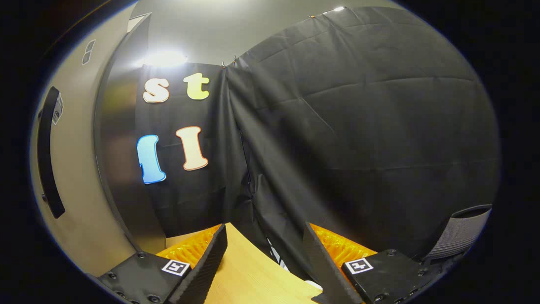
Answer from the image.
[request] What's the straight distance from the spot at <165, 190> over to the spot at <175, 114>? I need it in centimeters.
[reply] Approx. 53.3 cm
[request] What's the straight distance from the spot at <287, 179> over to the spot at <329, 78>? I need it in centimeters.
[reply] Approx. 58.1 cm
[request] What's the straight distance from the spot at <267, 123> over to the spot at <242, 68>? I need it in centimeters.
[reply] Approx. 56.5 cm
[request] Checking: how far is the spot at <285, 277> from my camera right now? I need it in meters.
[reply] Approx. 0.378 m
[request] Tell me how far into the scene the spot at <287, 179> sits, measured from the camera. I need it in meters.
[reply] Approx. 0.785 m
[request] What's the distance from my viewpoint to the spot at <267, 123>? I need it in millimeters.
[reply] Approx. 868 mm
